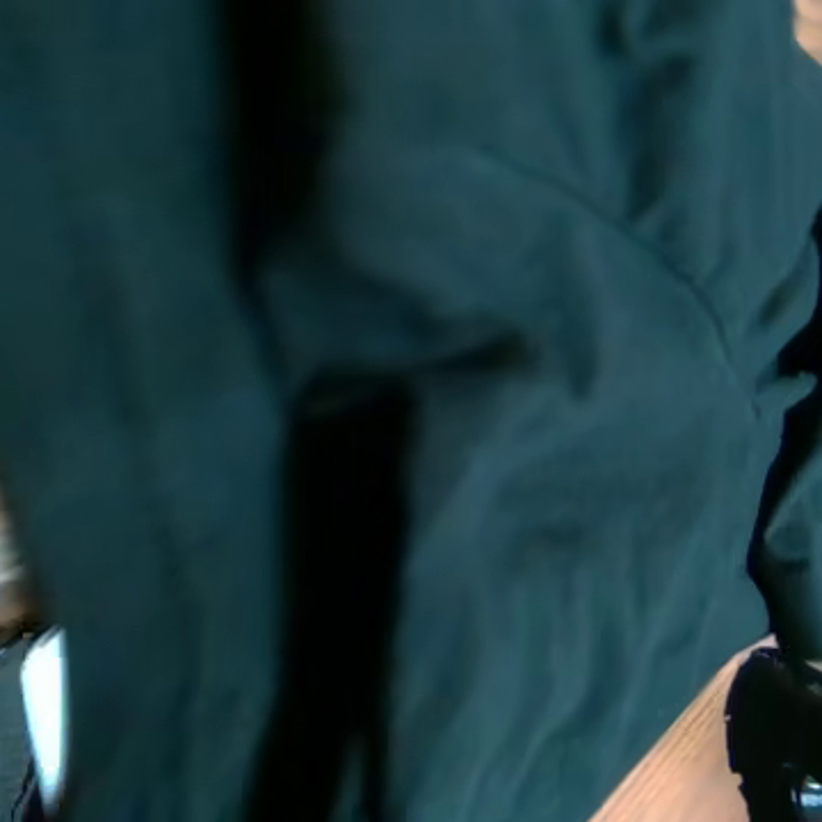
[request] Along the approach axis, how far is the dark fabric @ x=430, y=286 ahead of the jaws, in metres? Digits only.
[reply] 0.045
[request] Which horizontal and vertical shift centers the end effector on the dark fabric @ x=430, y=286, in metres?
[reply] 0.007 to the right, then 0.038 up
